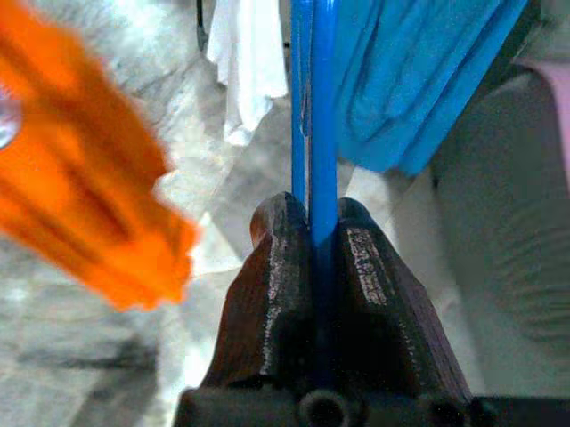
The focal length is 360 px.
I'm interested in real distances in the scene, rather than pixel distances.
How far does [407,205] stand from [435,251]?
13.6 centimetres

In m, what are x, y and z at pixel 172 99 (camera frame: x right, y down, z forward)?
(-0.320, -0.310, 0.994)

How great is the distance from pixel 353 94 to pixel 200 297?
0.57 m

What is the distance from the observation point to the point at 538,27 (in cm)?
59.2

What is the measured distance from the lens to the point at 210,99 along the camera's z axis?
3.328 feet

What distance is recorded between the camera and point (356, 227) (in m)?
0.07

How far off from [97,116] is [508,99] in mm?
646

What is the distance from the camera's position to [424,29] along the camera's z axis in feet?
2.13

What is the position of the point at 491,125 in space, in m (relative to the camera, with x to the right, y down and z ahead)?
(0.374, -0.156, 0.657)

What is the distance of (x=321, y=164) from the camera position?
0.08m

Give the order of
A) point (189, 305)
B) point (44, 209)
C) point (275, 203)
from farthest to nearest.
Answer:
point (189, 305) > point (44, 209) > point (275, 203)

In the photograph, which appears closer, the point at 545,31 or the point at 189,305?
the point at 545,31

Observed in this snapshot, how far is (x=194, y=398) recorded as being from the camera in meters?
0.06

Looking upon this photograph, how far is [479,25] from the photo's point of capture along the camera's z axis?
1.945 feet

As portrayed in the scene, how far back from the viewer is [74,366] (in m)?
0.68

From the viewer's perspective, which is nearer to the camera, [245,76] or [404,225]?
[245,76]

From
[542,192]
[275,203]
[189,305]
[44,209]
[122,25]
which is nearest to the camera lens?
[275,203]

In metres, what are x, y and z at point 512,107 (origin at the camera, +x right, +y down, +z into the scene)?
(0.384, -0.177, 0.609)

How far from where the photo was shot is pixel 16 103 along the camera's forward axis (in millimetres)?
218

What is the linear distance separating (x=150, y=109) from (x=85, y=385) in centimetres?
67.1

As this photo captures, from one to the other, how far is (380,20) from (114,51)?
775 millimetres

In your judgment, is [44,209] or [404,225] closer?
[44,209]

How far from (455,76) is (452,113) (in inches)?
2.99
